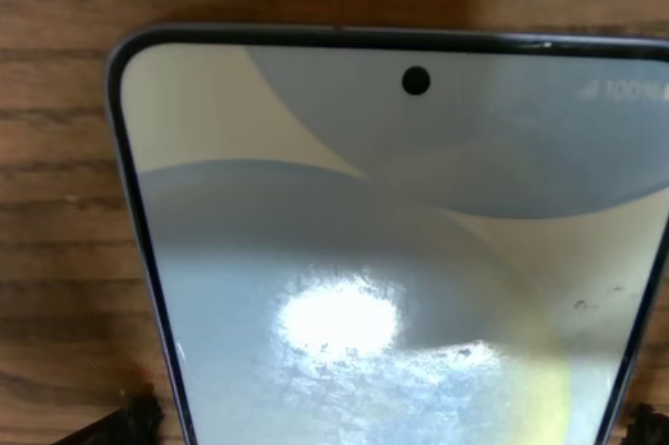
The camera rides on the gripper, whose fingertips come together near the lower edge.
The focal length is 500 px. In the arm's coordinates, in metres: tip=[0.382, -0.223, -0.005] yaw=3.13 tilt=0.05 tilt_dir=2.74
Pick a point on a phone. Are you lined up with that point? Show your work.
Phone: at (407, 189)
Spot straight below the gripper: (393, 433)
Offset right in the picture ~ 0.001 m
Offset up in the picture ~ 0.051 m
Picture right, in the arm's axes = (cos(yaw), sin(yaw)) = (cos(3.13), sin(3.13)) = (-1.000, 0.012)
Picture up, in the arm's axes = (-sin(yaw), cos(yaw)) = (-0.012, -1.000)
Move = offset right * picture right + offset up * picture up = 0.001 * (-1.000, 0.012) + 0.051 * (-0.012, -1.000) = (-0.002, -0.051) m
New position = tip + move = (0.382, -0.223) + (-0.002, -0.051) = (0.380, -0.274) m
Distance to move = sqrt((-0.002)**2 + (-0.051)**2) = 0.051 m
Lined up (within 0.02 m)? 0.051 >= 0.02, so no
